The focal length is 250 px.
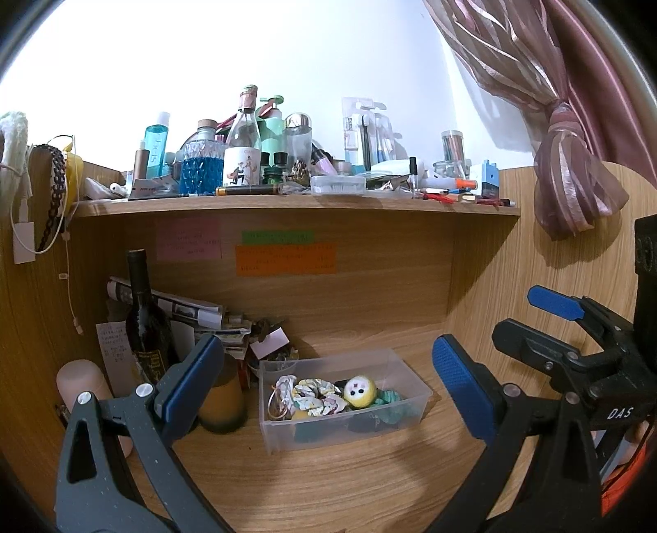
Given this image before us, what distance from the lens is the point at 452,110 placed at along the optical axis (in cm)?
54.9

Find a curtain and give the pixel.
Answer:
(575, 172)

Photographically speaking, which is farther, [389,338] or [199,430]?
[389,338]

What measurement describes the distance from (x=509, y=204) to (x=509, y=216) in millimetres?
49

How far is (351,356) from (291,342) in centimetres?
15.2

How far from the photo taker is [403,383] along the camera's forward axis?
0.407 meters

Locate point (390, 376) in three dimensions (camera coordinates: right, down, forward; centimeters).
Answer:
(12.3, 21.8, 45.8)

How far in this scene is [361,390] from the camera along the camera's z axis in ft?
1.067

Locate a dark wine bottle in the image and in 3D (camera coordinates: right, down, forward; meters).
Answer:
[144,324], at (-0.239, 0.075, 0.258)

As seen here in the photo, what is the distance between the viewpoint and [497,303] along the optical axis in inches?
17.67

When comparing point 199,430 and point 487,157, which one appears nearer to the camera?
point 199,430

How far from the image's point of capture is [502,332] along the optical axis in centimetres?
10.9

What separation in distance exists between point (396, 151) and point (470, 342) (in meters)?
0.496

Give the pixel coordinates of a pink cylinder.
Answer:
(82, 381)

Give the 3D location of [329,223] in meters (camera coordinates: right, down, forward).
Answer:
(0.001, -0.088, 0.513)

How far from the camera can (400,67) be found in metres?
0.493

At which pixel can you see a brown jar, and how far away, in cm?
(221, 402), 30.1 cm

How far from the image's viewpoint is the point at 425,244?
1.893ft

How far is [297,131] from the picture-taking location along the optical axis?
14.37 inches

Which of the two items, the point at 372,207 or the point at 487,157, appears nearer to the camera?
the point at 372,207

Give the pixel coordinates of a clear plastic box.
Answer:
[414,404]

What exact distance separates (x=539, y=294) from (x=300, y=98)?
54.8 centimetres

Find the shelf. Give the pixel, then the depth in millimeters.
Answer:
(288, 203), 278 millimeters
